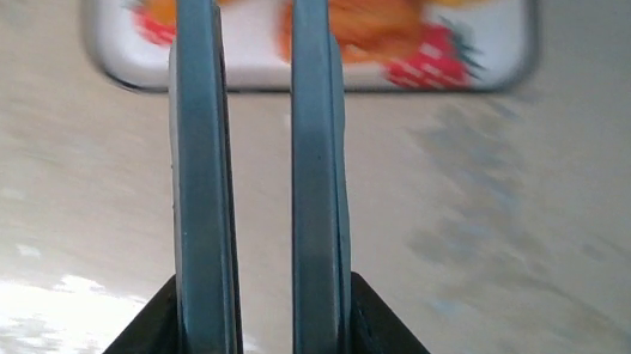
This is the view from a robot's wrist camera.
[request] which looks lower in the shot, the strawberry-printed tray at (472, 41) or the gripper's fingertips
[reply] the gripper's fingertips
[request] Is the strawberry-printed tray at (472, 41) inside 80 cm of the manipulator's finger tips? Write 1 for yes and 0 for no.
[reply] 1
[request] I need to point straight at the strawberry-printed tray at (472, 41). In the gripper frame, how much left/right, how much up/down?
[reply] 17.1 cm right, then 3.6 cm down
